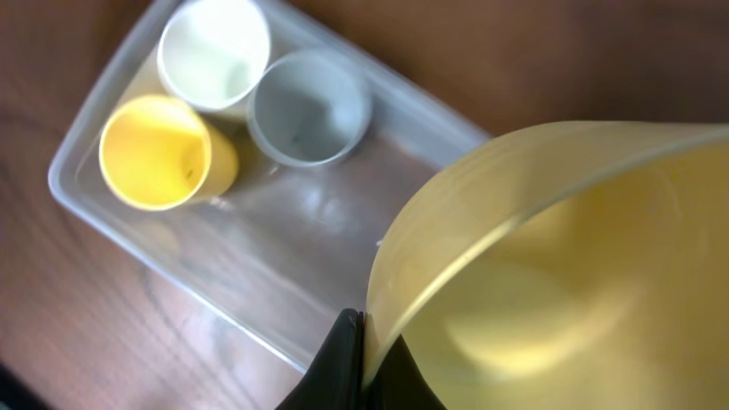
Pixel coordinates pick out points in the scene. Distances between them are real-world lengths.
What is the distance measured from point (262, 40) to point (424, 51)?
148 millimetres

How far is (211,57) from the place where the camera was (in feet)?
0.796

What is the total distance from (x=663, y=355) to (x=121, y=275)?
385 millimetres

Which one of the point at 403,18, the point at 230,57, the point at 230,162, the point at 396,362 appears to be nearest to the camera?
the point at 396,362

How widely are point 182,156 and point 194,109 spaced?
0.180 feet

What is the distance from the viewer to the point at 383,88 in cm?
32.4

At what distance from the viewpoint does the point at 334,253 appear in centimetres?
32.6

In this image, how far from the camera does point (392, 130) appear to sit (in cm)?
32.3

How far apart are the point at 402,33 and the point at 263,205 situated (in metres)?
0.194

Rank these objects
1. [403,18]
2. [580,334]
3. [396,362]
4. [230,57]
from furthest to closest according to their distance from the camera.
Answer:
[403,18] → [230,57] → [580,334] → [396,362]

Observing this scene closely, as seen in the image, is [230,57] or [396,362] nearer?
[396,362]

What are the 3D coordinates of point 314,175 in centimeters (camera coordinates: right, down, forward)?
(-4.1, -2.4, 32.5)

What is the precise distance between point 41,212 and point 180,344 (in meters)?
0.178

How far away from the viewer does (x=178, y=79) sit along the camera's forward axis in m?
0.243

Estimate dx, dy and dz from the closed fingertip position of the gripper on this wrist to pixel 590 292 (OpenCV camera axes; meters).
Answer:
(0.090, 0.000, 0.049)

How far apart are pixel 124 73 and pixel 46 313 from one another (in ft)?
0.764

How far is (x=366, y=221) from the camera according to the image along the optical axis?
1.065 feet

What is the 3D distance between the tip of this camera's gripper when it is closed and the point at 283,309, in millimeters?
250

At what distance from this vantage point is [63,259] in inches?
13.26

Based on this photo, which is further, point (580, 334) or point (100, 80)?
point (100, 80)

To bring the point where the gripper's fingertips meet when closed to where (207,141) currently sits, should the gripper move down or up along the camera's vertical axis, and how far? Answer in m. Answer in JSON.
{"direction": "up", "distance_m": 0.077}

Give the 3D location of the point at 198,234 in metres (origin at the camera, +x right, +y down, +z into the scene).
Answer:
(-0.146, 0.028, 0.331)

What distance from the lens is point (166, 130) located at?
266 mm

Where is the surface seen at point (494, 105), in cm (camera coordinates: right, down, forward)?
(11.6, -8.5, 32.0)

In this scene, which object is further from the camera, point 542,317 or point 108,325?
point 108,325

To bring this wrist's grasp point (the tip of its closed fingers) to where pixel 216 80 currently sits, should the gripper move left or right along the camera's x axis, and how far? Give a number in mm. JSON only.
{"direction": "left", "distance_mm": 95}

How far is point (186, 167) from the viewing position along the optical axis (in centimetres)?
30.1
